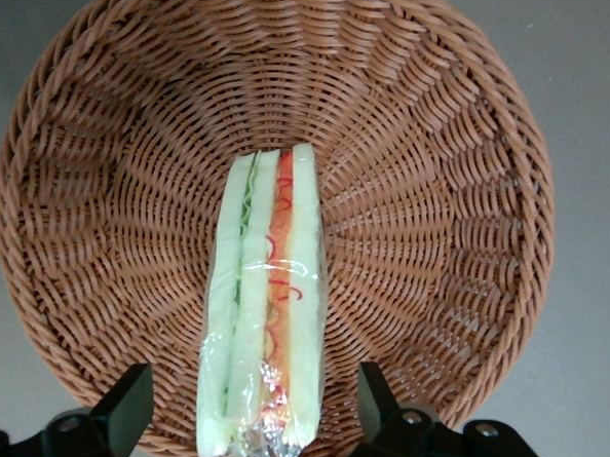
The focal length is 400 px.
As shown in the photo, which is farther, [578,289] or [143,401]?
[578,289]

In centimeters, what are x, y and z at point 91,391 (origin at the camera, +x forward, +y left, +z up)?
(23.2, 12.6, -9.6)

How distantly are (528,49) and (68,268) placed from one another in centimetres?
30.4

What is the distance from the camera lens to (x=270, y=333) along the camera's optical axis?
16.3 cm

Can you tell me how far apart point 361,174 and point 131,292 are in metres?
0.169

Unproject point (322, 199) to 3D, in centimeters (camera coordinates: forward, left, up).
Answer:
(24.7, -1.1, 1.8)

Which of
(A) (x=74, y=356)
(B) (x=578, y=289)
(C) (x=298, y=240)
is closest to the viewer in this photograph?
(C) (x=298, y=240)

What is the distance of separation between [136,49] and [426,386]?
24.8cm

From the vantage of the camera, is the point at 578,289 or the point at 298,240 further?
the point at 578,289

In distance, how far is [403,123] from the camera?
0.235 m

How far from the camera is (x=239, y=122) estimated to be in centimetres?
23.9

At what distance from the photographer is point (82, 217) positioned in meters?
0.241

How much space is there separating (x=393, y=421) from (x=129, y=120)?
0.709ft

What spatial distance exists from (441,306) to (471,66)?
141mm

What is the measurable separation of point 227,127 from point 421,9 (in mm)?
122

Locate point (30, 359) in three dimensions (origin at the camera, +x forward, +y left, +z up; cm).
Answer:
(28.9, 20.2, -9.7)

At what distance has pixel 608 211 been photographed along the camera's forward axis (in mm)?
252

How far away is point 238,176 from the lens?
0.712ft

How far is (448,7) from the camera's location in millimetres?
183

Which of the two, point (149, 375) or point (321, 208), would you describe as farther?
point (321, 208)

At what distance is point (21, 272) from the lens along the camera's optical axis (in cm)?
21.7

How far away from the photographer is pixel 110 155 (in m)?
0.241

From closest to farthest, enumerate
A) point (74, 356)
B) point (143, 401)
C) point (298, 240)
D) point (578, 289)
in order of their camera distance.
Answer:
point (143, 401) < point (298, 240) < point (74, 356) < point (578, 289)
